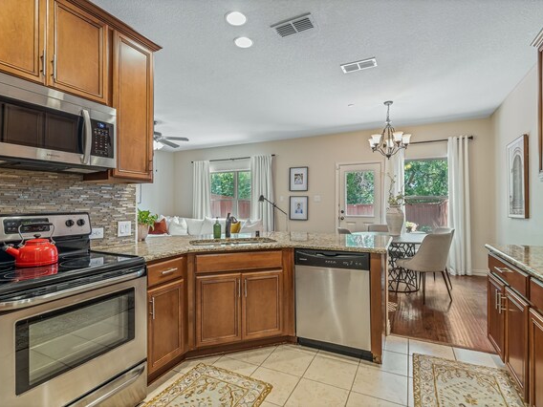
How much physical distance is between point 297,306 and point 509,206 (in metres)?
3.38

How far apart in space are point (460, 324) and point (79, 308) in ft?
10.6

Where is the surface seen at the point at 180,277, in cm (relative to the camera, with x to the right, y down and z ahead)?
(-66, 53, 217)

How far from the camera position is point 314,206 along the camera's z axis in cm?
622

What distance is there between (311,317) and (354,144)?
164 inches

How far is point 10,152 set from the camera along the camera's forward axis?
1.42m

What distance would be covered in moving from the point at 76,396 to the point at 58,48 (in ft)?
5.97

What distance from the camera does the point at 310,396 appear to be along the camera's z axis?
187 cm

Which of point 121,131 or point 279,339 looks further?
point 279,339

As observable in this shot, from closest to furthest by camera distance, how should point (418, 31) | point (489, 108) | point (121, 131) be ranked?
point (121, 131) → point (418, 31) → point (489, 108)

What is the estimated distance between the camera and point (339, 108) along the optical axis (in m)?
4.46

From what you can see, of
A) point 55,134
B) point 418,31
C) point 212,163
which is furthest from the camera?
point 212,163

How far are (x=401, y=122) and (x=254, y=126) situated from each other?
2.53 m

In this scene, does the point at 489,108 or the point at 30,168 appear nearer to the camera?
the point at 30,168

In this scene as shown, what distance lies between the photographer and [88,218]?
6.69ft

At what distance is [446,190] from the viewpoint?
5260 millimetres

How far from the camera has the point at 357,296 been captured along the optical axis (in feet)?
7.43

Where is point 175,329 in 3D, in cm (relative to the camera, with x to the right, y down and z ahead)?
(-68, 88, 211)

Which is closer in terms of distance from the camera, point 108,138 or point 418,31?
point 108,138

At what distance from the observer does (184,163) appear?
7.71 metres

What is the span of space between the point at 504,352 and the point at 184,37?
3.36 metres

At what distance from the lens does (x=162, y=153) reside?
7.50 meters

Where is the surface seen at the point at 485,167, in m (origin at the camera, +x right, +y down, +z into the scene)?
(3.41, -0.57, 4.94)
